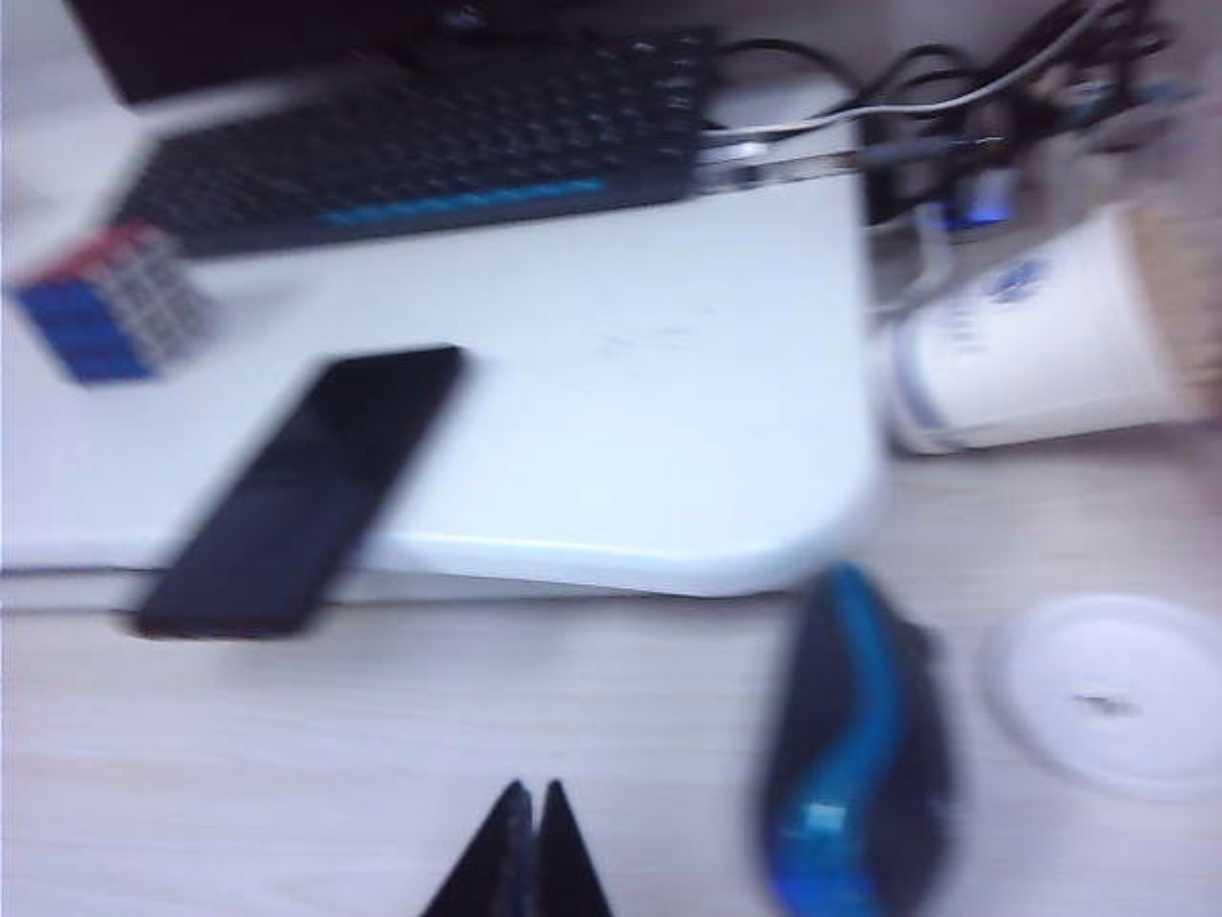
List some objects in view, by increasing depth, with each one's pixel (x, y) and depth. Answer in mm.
- black and blue mouse: [858, 782]; 190 mm
- white plastic lid: [1123, 694]; 246 mm
- white paper cup: [1058, 339]; 278 mm
- black smartphone: [260, 566]; 278 mm
- rubik's cube: [121, 304]; 417 mm
- white cable: [936, 255]; 424 mm
- white cable: [778, 130]; 487 mm
- black keyboard: [617, 123]; 498 mm
- black cable: [829, 63]; 578 mm

